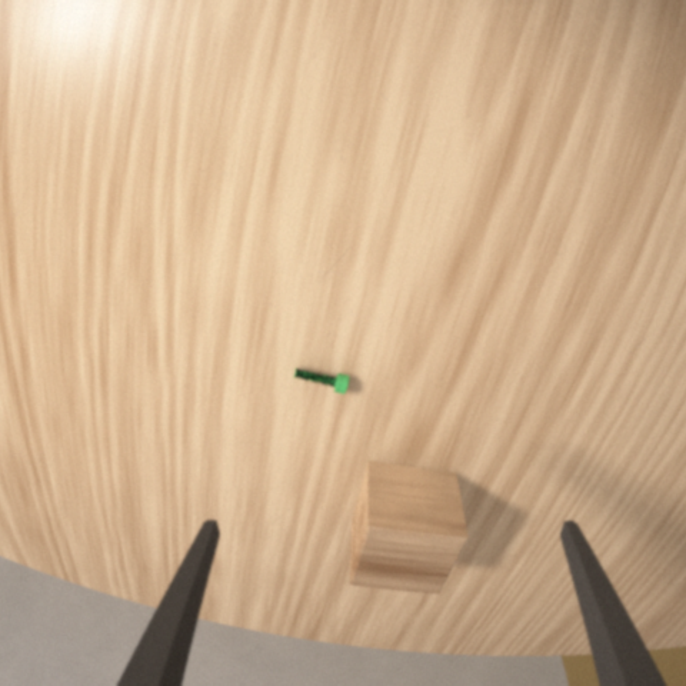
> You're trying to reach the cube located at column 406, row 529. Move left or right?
Right
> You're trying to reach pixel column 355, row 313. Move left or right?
Left
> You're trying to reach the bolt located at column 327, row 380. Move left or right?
Left
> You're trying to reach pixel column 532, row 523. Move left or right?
Right
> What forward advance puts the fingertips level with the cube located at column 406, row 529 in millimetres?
~85mm
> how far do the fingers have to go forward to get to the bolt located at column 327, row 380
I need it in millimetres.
~124mm
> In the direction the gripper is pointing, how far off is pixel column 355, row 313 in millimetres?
~130mm
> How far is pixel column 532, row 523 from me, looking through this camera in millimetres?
~295mm
